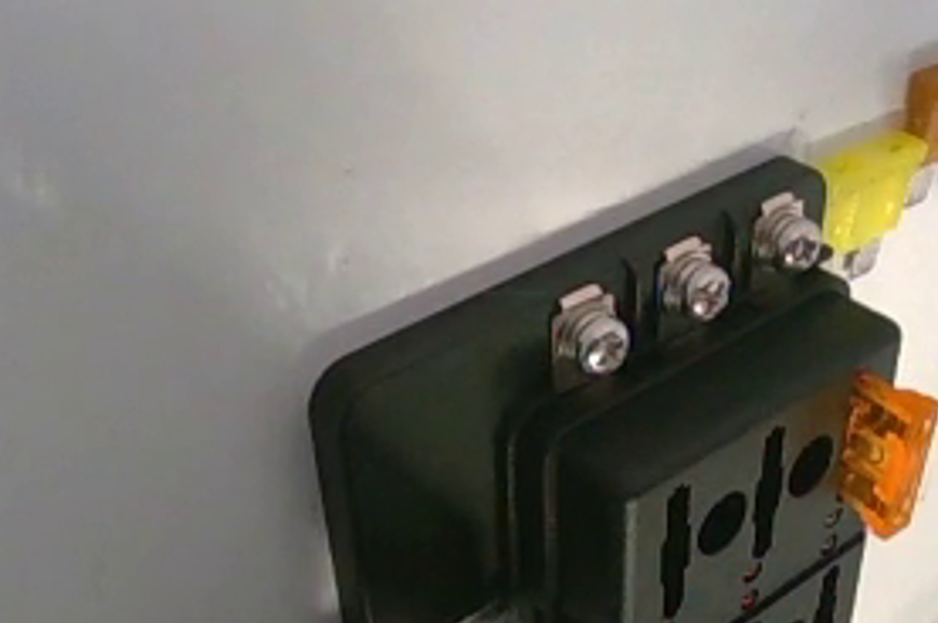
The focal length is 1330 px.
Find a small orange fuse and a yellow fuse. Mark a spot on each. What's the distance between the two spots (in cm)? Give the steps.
Small orange fuse: at (888, 418), depth ≈ 15.8 cm
Yellow fuse: at (865, 177), depth ≈ 16.2 cm
Offset across the image ≈ 3.0 cm
Depth offset = 16.2 − 15.8 = 0.4 cm
Total distance = √(offset across the image² + depth offset²) = √(3.0² + 0.4²) = 3.0 cm
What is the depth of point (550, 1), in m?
0.121
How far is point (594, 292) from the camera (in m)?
0.140
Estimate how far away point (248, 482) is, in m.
0.128
